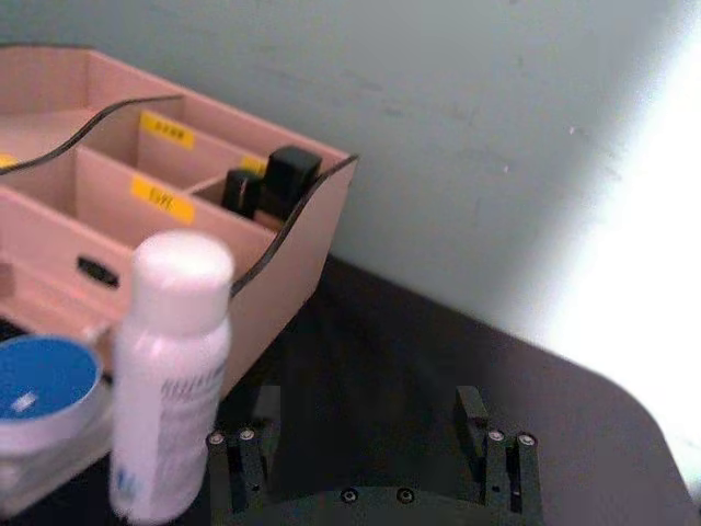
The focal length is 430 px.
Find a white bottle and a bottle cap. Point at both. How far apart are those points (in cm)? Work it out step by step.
White bottle: pixel (173, 334), depth ≈ 15.5 cm
Bottle cap: pixel (183, 267), depth ≈ 14.9 cm
Gap across the image ≈ 2.5 cm
Depth gap = 15.5 − 14.9 = 0.6 cm
Straight-line distance = √(gap across the image² + depth gap²) = √(2.5² + 0.6²) = 2.6 cm
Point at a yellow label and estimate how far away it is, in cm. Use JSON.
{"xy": [149, 192], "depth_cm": 28.5}
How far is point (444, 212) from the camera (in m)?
0.444
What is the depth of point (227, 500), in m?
0.115
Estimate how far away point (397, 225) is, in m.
0.466
